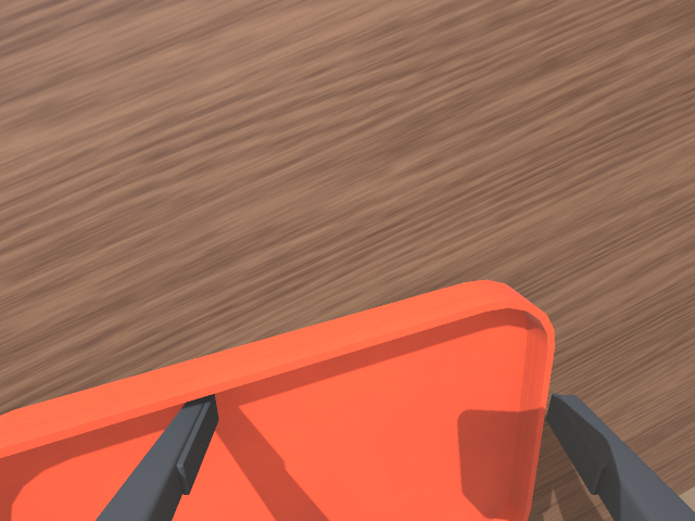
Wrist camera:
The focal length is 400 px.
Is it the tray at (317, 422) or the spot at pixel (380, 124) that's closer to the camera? The spot at pixel (380, 124)
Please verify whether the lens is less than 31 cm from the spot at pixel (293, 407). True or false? True
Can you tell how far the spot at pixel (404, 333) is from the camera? Approx. 11.9 cm
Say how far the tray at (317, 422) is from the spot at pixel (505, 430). Approx. 8.8 cm
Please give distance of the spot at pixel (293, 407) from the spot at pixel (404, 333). Approx. 4.7 cm
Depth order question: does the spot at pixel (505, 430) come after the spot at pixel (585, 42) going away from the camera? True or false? True
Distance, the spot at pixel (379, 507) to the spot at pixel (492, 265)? Approx. 11.6 cm
